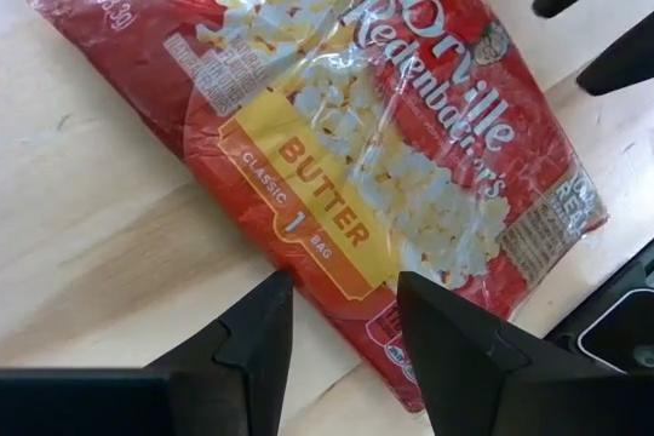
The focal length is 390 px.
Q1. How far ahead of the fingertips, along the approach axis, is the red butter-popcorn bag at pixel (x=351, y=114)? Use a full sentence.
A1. Along where the gripper points, the separation between its tips and the red butter-popcorn bag at pixel (x=351, y=114) is 0.017 m.

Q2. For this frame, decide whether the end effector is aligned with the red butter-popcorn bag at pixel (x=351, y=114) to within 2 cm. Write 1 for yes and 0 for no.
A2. 0

